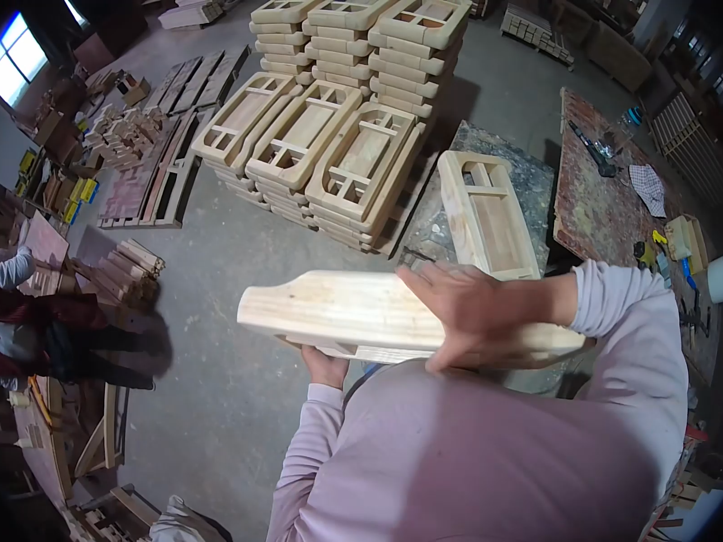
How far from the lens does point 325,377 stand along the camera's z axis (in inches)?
19.62

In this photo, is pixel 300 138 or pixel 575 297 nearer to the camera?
pixel 575 297

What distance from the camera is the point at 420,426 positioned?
0.829 ft

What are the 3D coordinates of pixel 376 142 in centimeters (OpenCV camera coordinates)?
(5.8, -50.5, 100.7)

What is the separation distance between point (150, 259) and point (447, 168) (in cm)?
171.5

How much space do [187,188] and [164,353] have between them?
3.406 ft

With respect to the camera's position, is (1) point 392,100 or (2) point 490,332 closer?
(2) point 490,332

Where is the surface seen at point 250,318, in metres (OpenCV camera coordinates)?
(-0.165, 0.072, 0.388)

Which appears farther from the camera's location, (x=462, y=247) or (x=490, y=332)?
(x=462, y=247)

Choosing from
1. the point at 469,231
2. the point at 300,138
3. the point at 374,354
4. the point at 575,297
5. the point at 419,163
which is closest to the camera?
the point at 575,297

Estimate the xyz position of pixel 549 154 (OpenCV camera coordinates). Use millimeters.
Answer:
(1424, -875, 1604)

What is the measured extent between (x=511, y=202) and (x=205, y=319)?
59.81 inches

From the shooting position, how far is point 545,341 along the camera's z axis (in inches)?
11.08

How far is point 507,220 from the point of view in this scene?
2.445ft

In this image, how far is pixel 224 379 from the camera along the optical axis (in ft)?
4.119

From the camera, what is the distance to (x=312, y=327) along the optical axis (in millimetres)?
358

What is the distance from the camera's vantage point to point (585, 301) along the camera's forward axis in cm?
21.7

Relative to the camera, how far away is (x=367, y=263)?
142.2cm

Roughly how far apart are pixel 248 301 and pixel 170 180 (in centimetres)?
163.1

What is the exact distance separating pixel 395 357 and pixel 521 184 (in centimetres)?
76.1

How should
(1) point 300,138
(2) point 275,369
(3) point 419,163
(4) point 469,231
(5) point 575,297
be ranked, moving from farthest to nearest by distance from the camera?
(3) point 419,163 > (2) point 275,369 > (1) point 300,138 > (4) point 469,231 > (5) point 575,297

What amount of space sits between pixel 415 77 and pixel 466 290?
2.967ft

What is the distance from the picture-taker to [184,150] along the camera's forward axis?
5.052 ft
